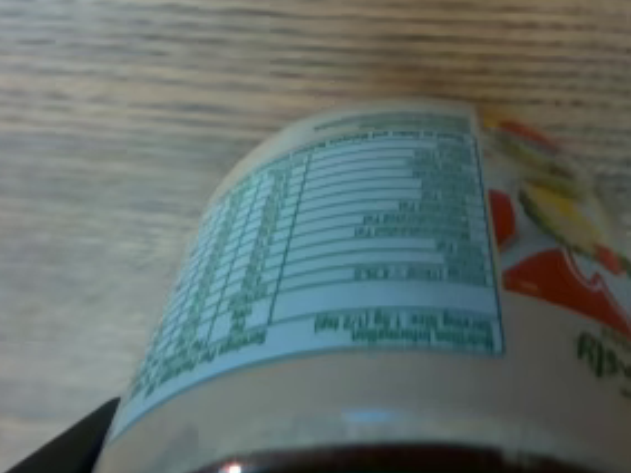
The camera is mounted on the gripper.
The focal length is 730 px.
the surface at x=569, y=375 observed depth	2.5 in.
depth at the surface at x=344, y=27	5.2 in.
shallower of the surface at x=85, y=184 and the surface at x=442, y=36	The surface at x=442, y=36.
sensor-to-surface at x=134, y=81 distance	5.8 in.
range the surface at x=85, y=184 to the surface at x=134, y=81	1.1 in.
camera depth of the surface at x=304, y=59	5.4 in.
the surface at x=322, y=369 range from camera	2.5 in.
